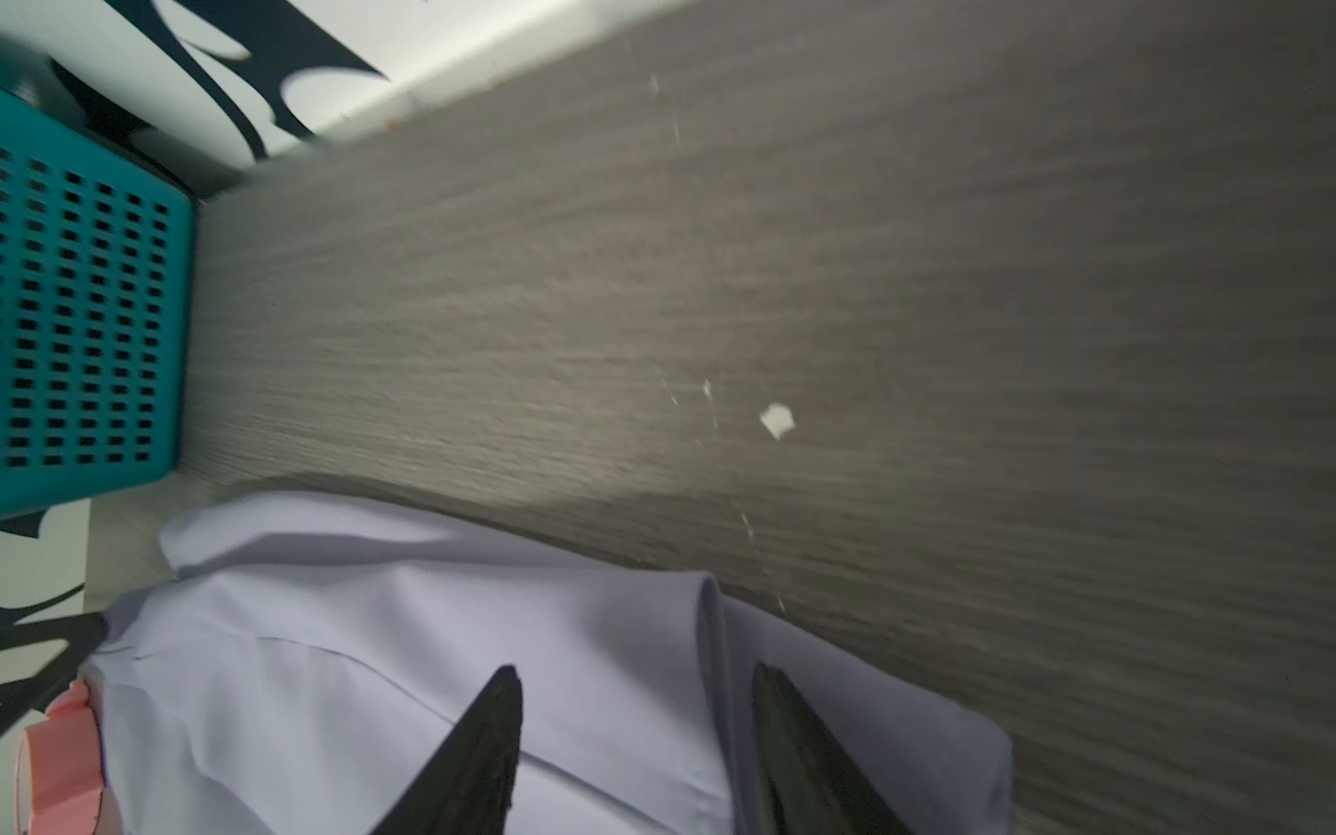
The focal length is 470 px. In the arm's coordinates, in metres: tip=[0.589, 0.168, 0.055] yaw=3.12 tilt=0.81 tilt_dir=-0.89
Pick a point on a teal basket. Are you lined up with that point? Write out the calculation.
Teal basket: pixel (94, 221)
Where the gripper would land if lowered straight down: (700, 644)
Error right in the image ≈ -0.372 m
Error up in the image ≈ 0.191 m
Image right, in the arm's axes = (cos(yaw), sin(yaw)) = (cos(3.12), sin(3.12)) = (-1.000, 0.022)
Image up, in the arm's axes = (-sin(yaw), cos(yaw)) = (-0.022, -1.000)
Move = error right · image right + error up · image up = -0.372 · (-1.000, 0.022) + 0.191 · (-0.022, -1.000) = (0.368, -0.199) m
New position = tip + move = (0.589, 0.168) + (0.368, -0.199) = (0.957, -0.031) m
Length of the move = √(0.368² + (-0.199)²) = 0.418 m
Lined up (within 0.02 m)? 0.418 ≥ 0.02, so no
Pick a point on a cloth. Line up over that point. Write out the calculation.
Cloth: pixel (294, 671)
Where the gripper would land if lowered straight down: (700, 644)
Error right in the image ≈ -0.168 m
Error up in the image ≈ -0.032 m
Image right, in the arm's axes = (cos(yaw), sin(yaw)) = (cos(3.12), sin(3.12)) = (-1.000, 0.022)
Image up, in the arm's axes = (-sin(yaw), cos(yaw)) = (-0.022, -1.000)
Move = error right · image right + error up · image up = -0.168 · (-1.000, 0.022) + (-0.032) · (-0.022, -1.000) = (0.169, 0.028) m
New position = tip + move = (0.589, 0.168) + (0.169, 0.028) = (0.758, 0.196) m
Length of the move = √(0.169² + 0.028²) = 0.171 m
Lined up to begin with (within 0.02 m)? 0.171 ≥ 0.02, so no
